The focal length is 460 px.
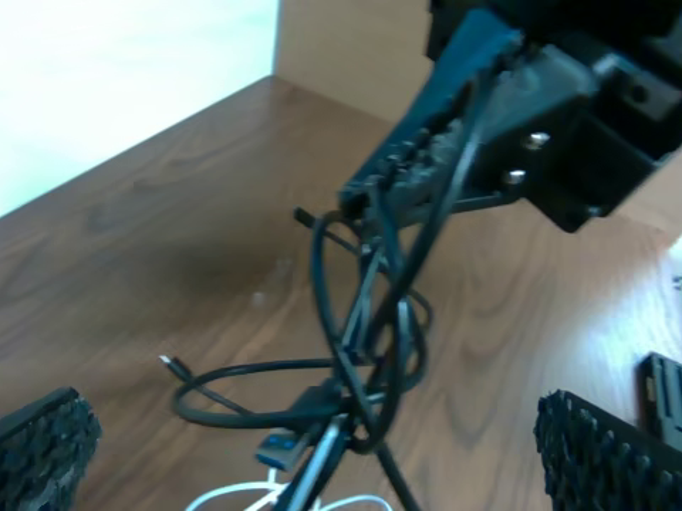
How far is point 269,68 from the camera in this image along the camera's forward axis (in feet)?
3.096

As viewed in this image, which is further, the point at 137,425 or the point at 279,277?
the point at 279,277

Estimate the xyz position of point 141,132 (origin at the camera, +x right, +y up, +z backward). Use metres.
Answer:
(-0.299, 0.184, -0.674)

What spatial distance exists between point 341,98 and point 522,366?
62.3cm

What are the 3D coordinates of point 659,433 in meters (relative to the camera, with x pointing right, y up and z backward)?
(0.320, -0.179, -0.476)

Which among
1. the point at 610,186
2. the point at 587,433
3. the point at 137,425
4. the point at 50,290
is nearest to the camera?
the point at 587,433

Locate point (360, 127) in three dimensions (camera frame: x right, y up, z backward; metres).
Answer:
(0.035, 0.242, -0.873)

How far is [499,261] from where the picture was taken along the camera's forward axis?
2.171 feet

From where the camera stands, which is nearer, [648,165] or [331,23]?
[648,165]

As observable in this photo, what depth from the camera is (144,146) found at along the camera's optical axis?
0.674 meters

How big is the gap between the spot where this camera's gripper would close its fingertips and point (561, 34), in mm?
139

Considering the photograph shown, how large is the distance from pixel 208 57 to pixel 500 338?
615 millimetres

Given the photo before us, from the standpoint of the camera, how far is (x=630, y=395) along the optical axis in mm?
533

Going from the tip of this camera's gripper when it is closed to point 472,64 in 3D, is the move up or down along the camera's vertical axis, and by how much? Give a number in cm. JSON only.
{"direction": "up", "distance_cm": 9.4}

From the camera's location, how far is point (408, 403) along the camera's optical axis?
0.457m

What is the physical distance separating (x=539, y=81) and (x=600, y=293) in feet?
2.005

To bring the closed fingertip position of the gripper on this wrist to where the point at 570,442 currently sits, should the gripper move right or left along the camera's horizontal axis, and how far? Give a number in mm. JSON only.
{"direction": "right", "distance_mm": 47}

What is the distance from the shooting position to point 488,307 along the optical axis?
1.926ft

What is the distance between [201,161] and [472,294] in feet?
1.409

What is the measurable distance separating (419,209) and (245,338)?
354 mm

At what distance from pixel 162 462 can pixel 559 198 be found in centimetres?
34.8

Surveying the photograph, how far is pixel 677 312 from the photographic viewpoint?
66.9 centimetres

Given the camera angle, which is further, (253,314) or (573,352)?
(573,352)

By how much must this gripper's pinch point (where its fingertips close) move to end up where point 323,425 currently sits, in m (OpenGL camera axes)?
(0.001, -0.008, -0.017)

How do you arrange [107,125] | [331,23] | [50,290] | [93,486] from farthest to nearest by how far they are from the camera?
[331,23]
[107,125]
[50,290]
[93,486]

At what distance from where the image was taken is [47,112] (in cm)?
51.3

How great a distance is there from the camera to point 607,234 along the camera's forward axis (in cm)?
78.4
